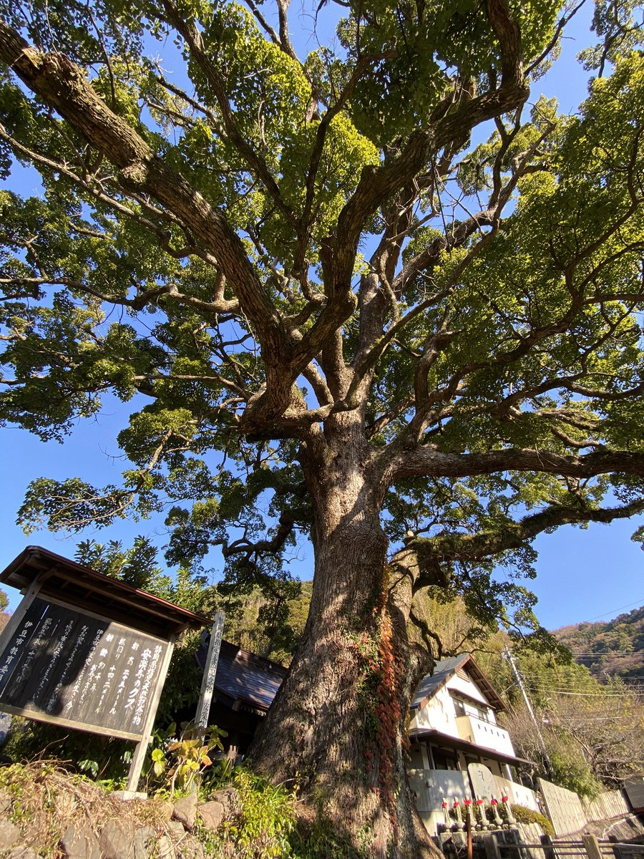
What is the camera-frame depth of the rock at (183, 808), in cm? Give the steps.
Opposite edges: (194, 791), (187, 829)
Real size across the view: about 31.0 cm
Apparent size = sqrt((194 - 187)^2 + (829 - 791)^2) = 39 px
Focal length: about 420 px
Distance = focal length * real size / apparent size = 420 * 31.0 / 39 = 333.8 cm
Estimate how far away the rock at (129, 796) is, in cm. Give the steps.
Opposite edges: (111, 795), (147, 795)
Real size across the view: about 28.3 cm
Apparent size = 147 - 111 = 36 px
Distance = focal length * real size / apparent size = 420 * 28.3 / 36 = 330.2 cm
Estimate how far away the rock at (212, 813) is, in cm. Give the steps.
Opposite edges: (210, 800), (210, 830)
Real size across the view: about 24.6 cm
Apparent size = 830 - 800 = 30 px
Distance = focal length * real size / apparent size = 420 * 24.6 / 30 = 344.4 cm
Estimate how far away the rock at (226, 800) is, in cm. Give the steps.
Opposite edges: (215, 791), (236, 810)
Real size across the view: about 25.3 cm
Apparent size = sqrt((236 - 215)^2 + (810 - 791)^2) = 28 px
Distance = focal length * real size / apparent size = 420 * 25.3 / 28 = 379.5 cm
